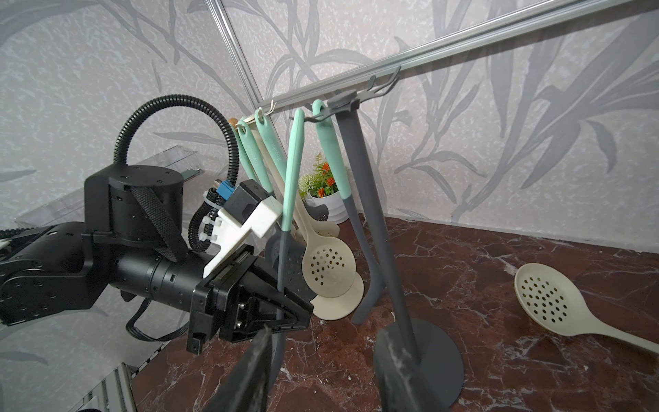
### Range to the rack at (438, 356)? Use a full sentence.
From the lens, the rack at (438, 356) is about 38.1 cm away.

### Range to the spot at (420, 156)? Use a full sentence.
From the lens, the spot at (420, 156) is about 59.0 cm away.

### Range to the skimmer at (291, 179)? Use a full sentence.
From the lens, the skimmer at (291, 179) is about 21.6 cm away.

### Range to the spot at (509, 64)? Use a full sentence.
From the lens, the spot at (509, 64) is about 40.2 cm away.

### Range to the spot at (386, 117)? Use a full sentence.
From the lens, the spot at (386, 117) is about 58.9 cm away.

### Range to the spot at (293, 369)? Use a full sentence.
From the lens, the spot at (293, 369) is about 45.1 cm away.

